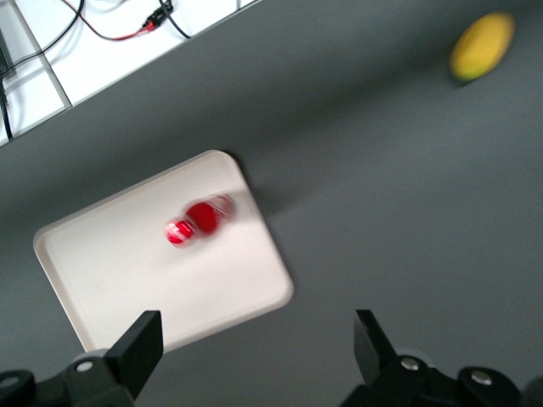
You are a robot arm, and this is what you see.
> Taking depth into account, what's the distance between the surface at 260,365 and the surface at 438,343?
roughly 11.5 inches
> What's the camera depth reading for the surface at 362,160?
roughly 19.7 inches
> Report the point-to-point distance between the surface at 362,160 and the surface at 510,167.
roughly 8.8 inches
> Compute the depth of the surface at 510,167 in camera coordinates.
roughly 19.3 inches
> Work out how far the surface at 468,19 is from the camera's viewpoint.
roughly 18.5 inches
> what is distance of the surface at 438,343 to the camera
roughly 20.7 inches
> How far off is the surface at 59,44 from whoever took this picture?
roughly 20.3 inches
